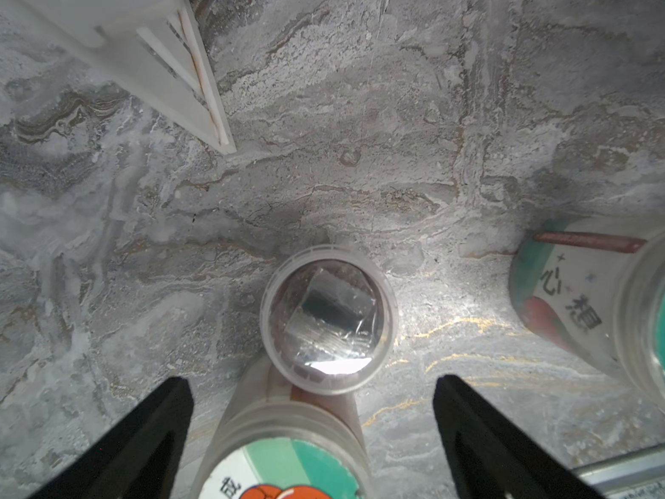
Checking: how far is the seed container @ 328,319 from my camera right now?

Approx. 14.5 cm

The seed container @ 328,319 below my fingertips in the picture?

No

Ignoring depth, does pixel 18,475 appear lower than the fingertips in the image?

Yes

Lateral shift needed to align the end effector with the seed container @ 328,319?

0.8 cm right

